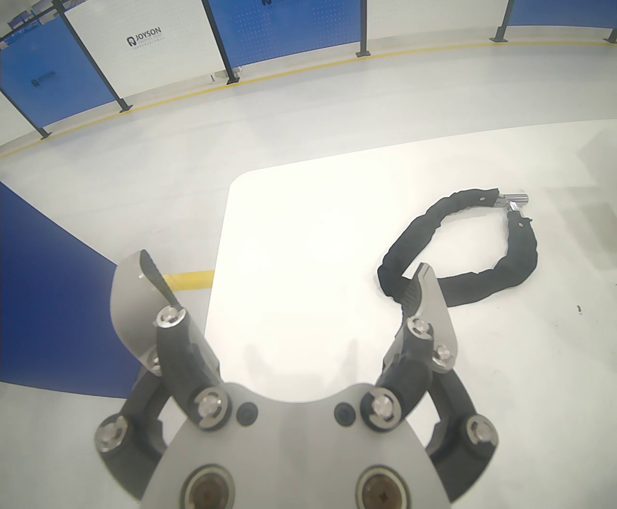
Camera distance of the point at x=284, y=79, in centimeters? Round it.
roughly 237 centimeters
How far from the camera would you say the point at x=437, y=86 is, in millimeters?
roughly 1828 millimeters
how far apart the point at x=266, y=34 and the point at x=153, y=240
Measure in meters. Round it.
roughly 2.38 meters
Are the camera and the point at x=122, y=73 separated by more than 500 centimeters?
nope
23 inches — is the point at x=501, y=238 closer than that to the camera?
yep
